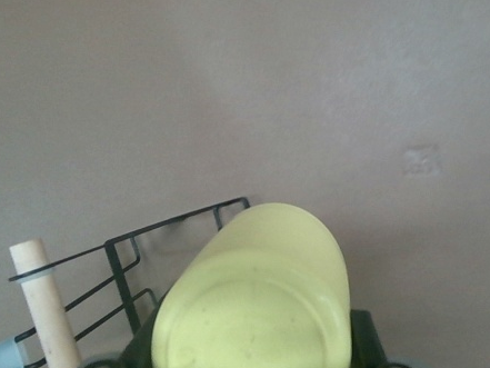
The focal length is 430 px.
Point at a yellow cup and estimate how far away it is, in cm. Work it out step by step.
Position in the image: (251, 340)
Endpoints: (156, 320), (348, 320)
Size in pixels = 348 - 156 = 192 px
Physical size ~ 5.5 cm
Distance from the camera = focal length * physical size / size in pixels = 430 * 5.5 / 192 = 12.3 cm
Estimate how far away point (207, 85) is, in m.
0.365
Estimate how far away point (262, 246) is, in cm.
13.1
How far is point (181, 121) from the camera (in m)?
0.370
